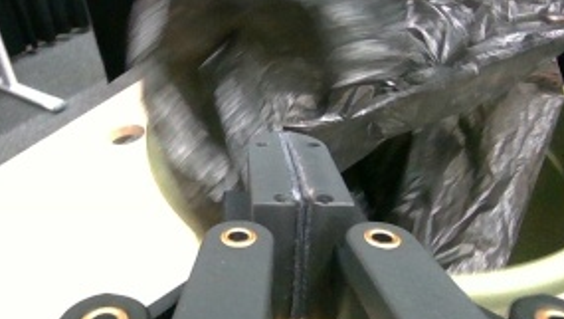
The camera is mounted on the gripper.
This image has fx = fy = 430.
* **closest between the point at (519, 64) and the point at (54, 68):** the point at (519, 64)
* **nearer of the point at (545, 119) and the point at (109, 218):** the point at (545, 119)
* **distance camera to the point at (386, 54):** 16.4 cm
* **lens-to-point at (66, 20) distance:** 247.0 cm
